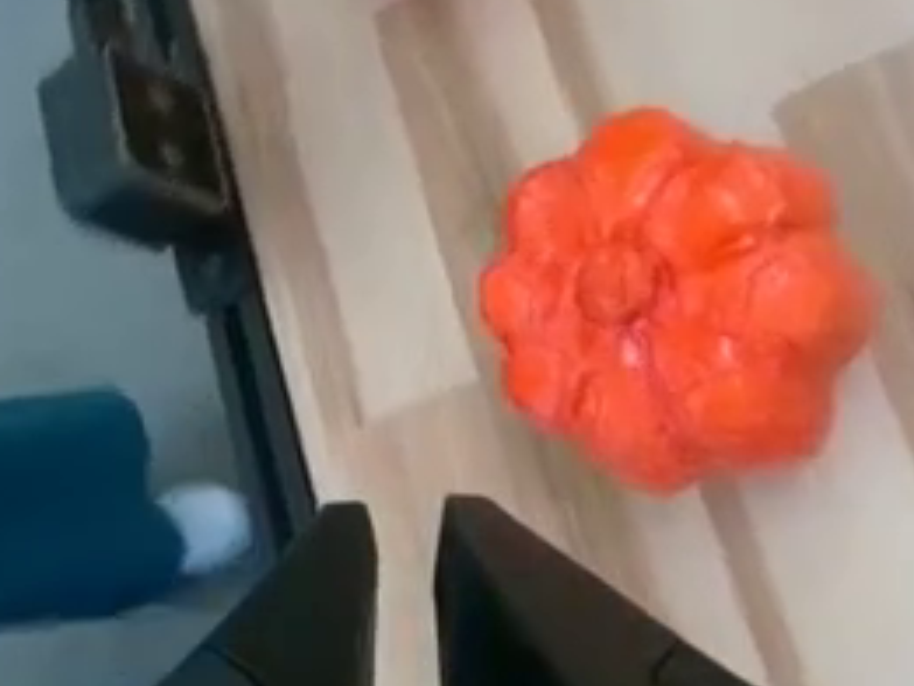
How wide is the orange pepper at [674, 295] where the fingers would close on it? Give it in centimetres. Roughly is fine.
around 7 centimetres

Please identify which of the black frame rail at [222, 253] and the orange pepper at [674, 295] is nearest the camera.
the orange pepper

